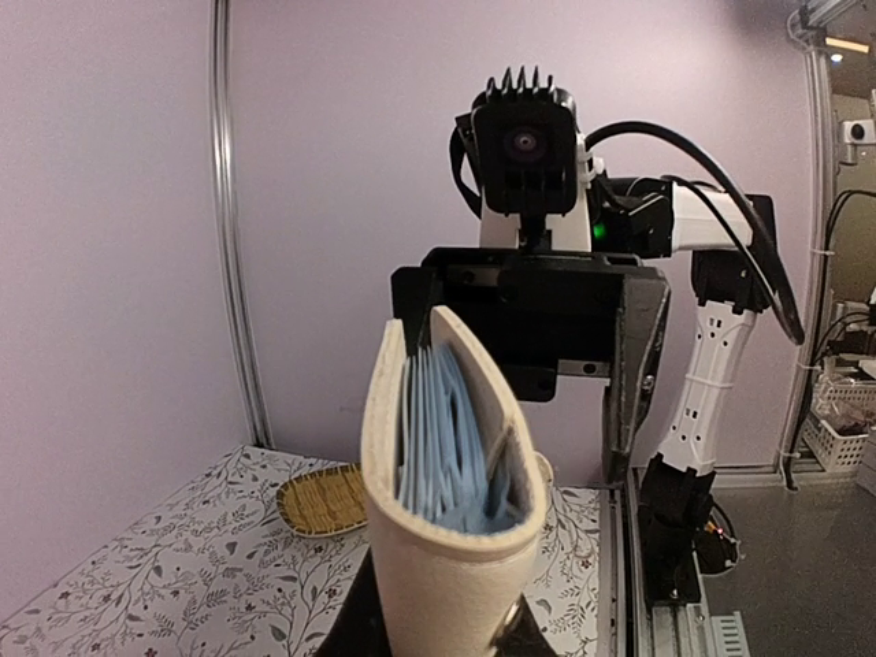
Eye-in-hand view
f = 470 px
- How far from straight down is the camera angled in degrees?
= 75
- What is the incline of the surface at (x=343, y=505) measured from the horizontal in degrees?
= 5
